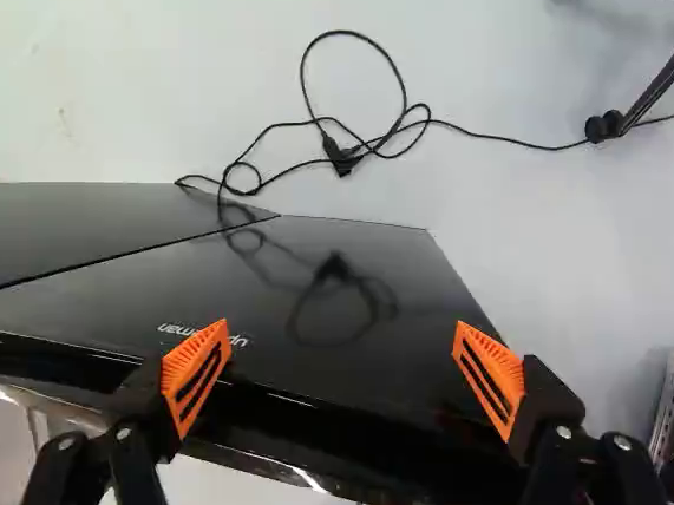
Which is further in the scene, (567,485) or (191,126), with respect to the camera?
(191,126)

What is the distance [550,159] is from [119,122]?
1398 mm

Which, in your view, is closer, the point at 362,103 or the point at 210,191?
the point at 362,103

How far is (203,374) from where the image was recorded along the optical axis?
14.5 centimetres

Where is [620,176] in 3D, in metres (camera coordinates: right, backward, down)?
(0.776, -0.755, -0.209)

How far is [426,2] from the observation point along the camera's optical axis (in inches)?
29.99

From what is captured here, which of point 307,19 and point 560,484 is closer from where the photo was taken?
point 560,484

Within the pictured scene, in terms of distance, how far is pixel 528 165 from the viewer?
31.35 inches

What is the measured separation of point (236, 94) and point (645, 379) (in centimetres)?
158.0

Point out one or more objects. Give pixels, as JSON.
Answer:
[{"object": "black cable", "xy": [342, 151]}]

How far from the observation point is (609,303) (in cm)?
81.7

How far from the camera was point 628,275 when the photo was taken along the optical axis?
2.611 feet

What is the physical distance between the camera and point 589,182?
2.537ft

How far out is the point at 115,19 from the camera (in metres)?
0.940

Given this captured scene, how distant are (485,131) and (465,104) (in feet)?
0.307

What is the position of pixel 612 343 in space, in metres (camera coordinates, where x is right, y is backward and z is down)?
(0.857, -0.832, 0.285)

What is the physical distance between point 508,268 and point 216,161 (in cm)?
100.9

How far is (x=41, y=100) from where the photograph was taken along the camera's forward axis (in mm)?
1069
